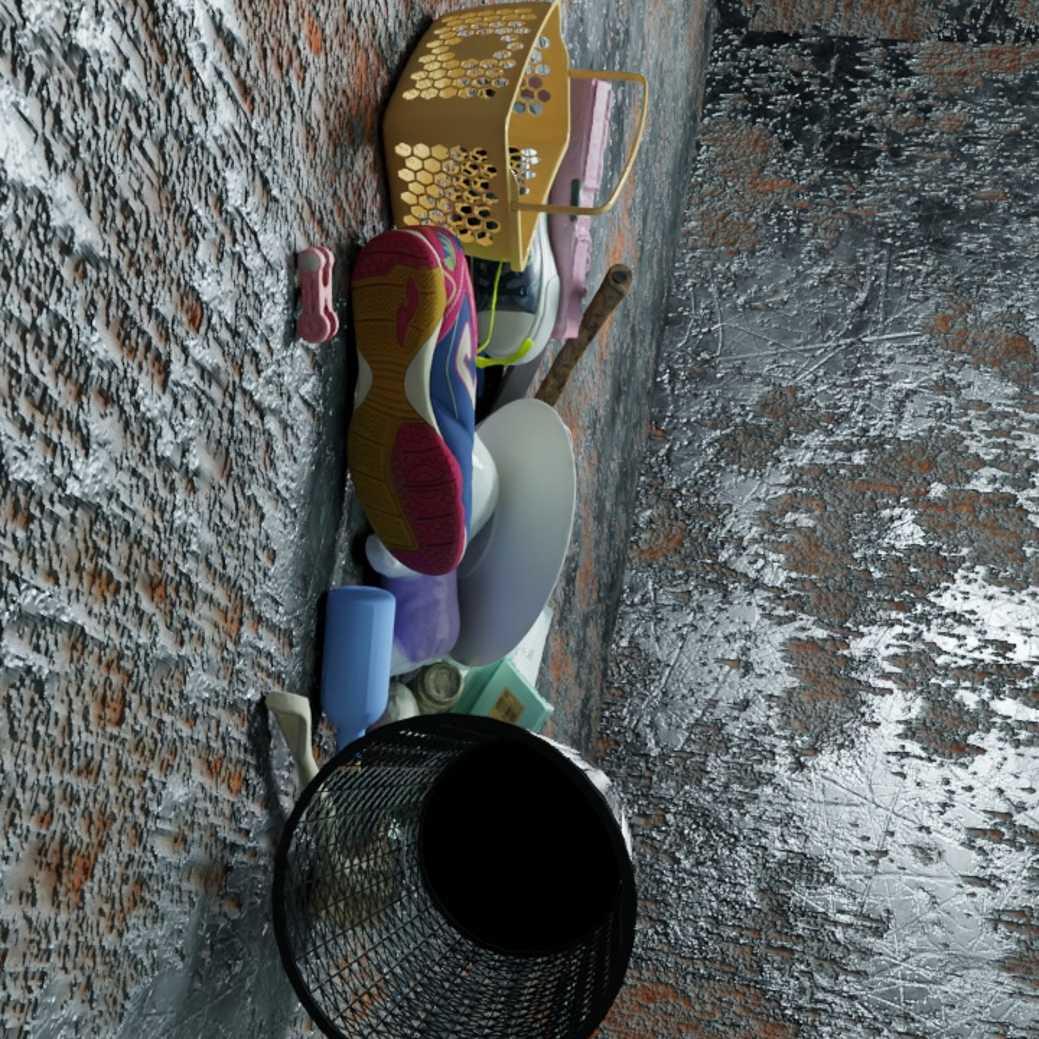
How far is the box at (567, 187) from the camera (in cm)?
123.5
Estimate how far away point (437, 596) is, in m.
0.98
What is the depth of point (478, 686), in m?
1.25
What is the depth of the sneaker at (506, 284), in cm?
116.3
